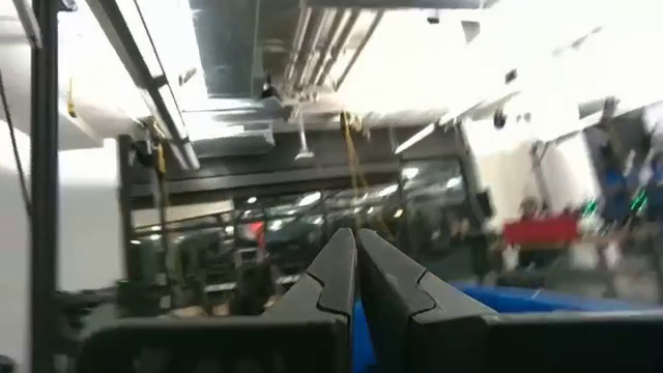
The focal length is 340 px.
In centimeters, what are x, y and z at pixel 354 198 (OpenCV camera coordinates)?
(37.1, 19.6, 501.5)

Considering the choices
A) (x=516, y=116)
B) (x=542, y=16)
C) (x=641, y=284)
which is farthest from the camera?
(x=516, y=116)

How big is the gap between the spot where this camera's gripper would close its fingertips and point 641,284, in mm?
3790

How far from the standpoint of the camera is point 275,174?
16.178 ft

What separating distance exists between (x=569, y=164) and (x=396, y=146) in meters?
2.235

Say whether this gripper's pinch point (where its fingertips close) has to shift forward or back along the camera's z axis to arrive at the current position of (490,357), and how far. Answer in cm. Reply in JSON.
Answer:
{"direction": "back", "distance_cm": 7.0}

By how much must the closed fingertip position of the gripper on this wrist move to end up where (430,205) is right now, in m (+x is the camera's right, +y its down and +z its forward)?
(1.503, 0.289, 4.970)

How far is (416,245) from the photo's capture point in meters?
4.954

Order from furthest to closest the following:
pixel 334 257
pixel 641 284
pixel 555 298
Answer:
pixel 641 284 → pixel 555 298 → pixel 334 257

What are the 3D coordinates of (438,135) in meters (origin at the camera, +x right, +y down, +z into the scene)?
(1.723, -0.789, 5.337)

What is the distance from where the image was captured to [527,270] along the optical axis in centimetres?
320.2

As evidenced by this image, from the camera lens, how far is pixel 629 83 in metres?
3.557

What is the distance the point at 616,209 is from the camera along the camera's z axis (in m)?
3.040

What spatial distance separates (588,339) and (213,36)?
3290 millimetres

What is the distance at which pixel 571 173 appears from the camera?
386.8 cm

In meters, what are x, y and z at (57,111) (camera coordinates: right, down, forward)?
(-0.575, -0.156, 0.707)

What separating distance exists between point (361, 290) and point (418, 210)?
16.889ft

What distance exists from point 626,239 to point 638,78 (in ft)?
6.077

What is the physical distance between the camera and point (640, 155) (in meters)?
3.354

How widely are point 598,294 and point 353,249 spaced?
3.525 meters

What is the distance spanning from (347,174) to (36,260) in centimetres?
451.7

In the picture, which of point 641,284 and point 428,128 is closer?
point 641,284

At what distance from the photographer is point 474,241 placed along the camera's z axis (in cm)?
439.5

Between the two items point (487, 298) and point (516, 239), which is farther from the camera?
point (516, 239)

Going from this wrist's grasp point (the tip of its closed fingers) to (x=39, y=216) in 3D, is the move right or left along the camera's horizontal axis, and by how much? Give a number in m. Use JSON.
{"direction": "left", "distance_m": 0.562}

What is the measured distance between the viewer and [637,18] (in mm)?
3343

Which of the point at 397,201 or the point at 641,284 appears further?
the point at 397,201
